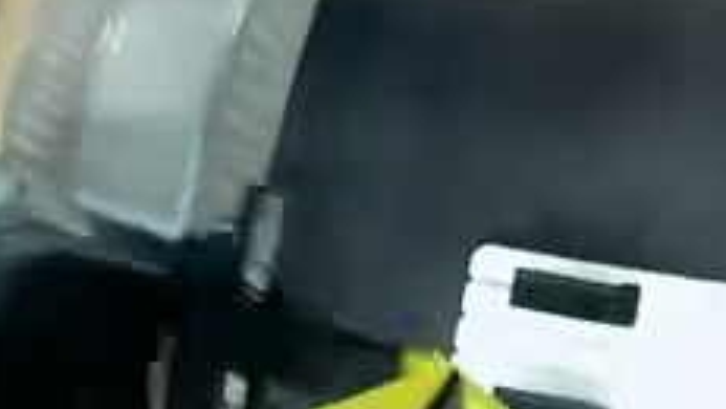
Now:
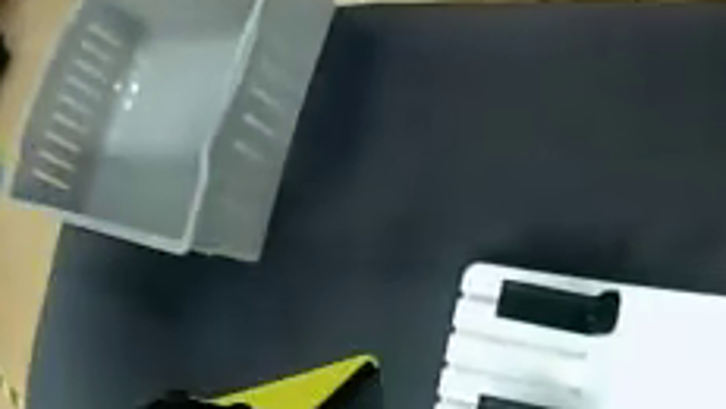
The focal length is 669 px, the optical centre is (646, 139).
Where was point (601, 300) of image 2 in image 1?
[621, 290]
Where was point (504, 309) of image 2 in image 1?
[518, 297]
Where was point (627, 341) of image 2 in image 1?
[647, 332]
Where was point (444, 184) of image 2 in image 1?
[451, 159]
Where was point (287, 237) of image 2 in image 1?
[283, 213]
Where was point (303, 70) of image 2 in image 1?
[297, 33]
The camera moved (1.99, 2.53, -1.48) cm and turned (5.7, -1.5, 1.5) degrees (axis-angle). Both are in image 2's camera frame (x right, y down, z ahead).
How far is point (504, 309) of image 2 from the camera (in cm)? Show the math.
Same point in image 1: (518, 297)
Lens distortion: too large to triangulate
Depth ≈ 32.0 cm
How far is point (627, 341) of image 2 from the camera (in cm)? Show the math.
Same point in image 1: (647, 332)
Lens distortion: too large to triangulate
Depth ≈ 32.4 cm
